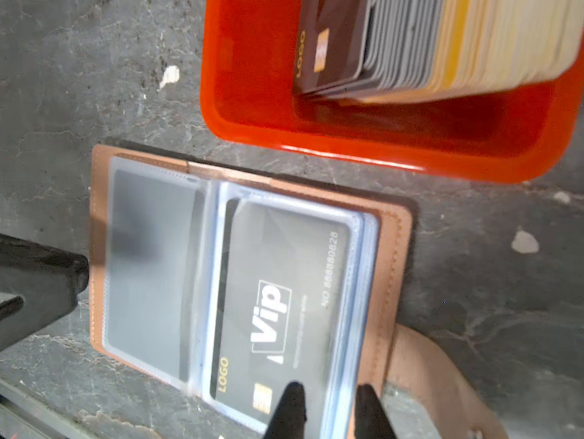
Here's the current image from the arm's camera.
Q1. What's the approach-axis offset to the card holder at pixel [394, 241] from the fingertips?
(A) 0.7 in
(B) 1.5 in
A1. (B)

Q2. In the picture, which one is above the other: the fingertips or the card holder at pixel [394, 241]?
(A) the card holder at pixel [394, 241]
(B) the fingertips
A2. (A)

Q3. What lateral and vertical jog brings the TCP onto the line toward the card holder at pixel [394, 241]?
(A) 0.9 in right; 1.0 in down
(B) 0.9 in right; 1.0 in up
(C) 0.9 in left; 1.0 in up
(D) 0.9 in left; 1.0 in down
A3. (B)

